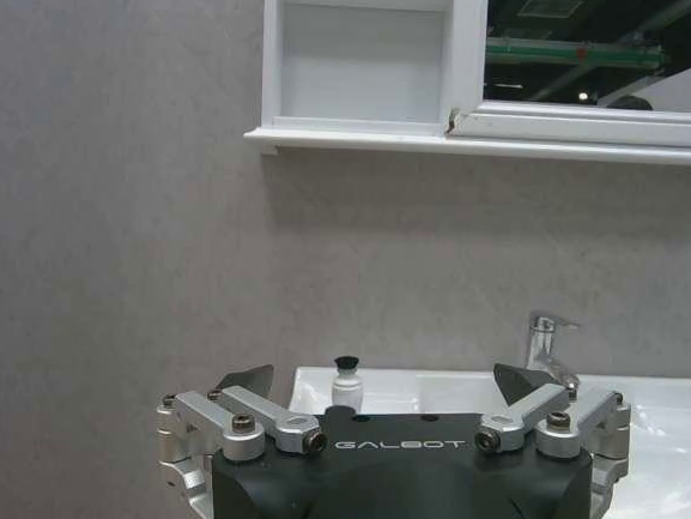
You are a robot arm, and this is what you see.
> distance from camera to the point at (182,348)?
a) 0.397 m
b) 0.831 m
b
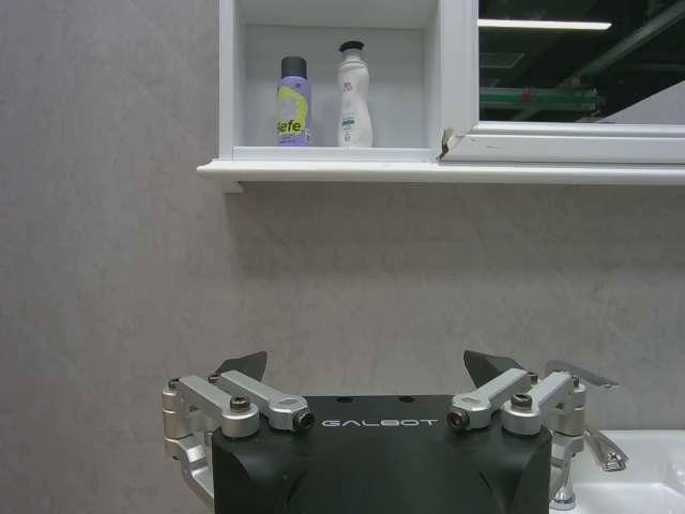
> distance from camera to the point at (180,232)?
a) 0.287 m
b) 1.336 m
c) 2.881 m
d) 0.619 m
d
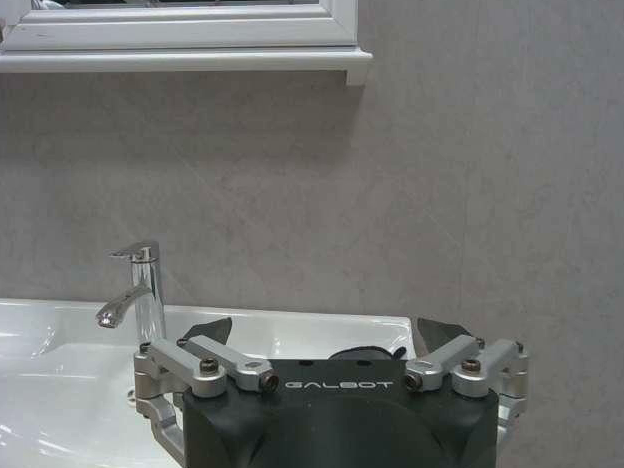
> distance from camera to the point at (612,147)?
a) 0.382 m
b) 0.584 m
b
